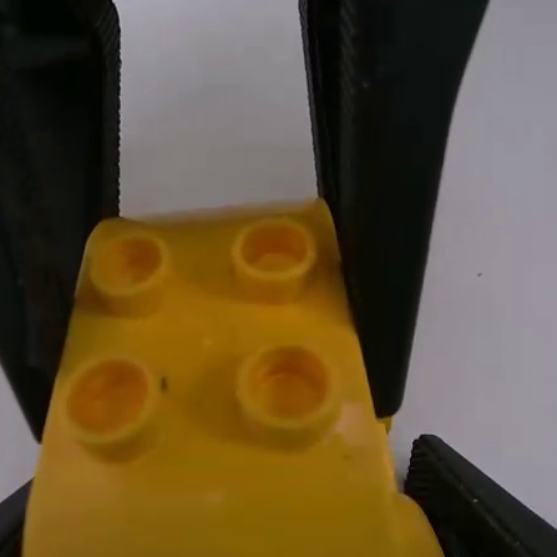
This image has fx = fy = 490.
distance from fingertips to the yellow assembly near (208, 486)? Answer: around 5.2 cm
